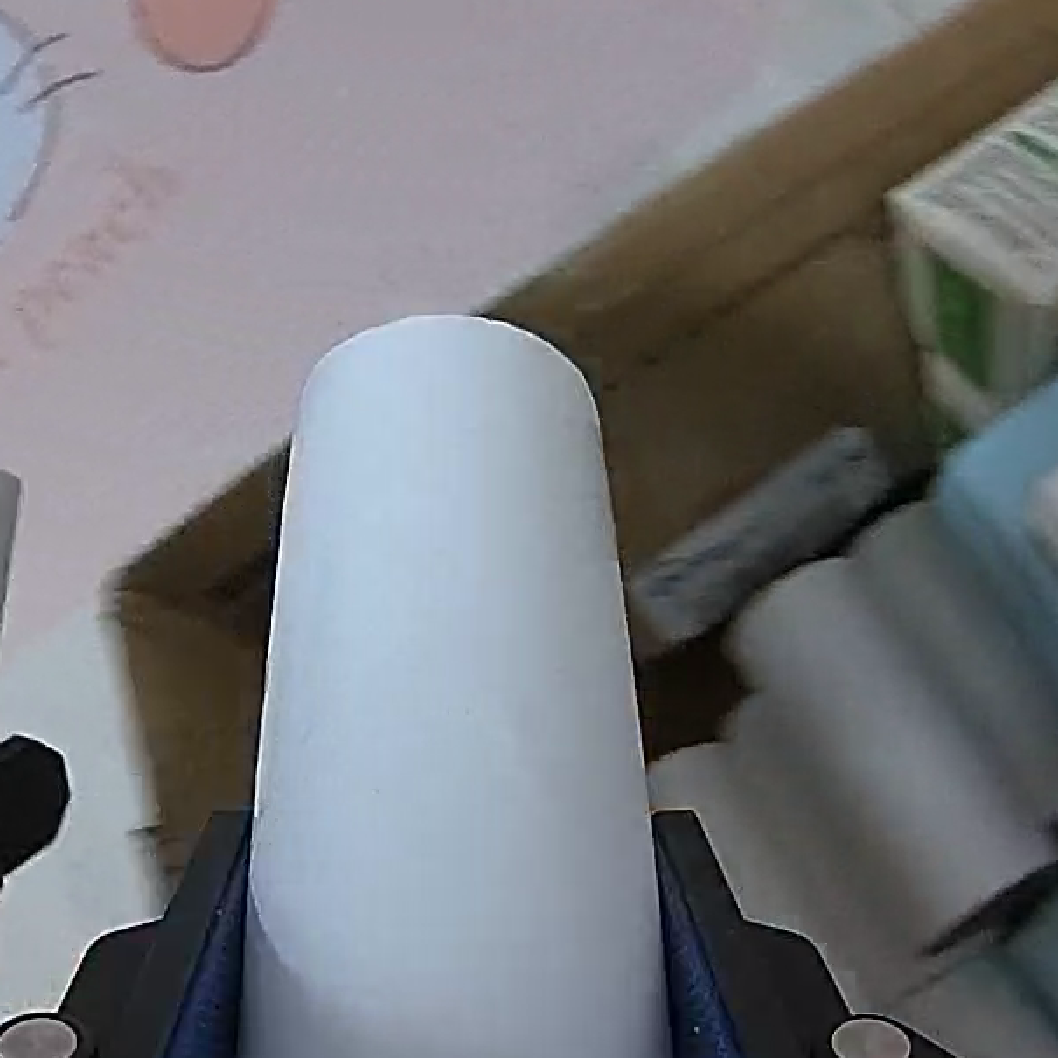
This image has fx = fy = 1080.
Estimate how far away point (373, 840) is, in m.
0.097
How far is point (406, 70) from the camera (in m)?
0.401
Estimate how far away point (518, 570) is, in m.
0.118
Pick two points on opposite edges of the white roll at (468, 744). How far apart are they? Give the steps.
Real size ≈ 4.0 cm
Edges: (261, 744), (639, 744)
Size in the image = 639 - 261 = 378 px
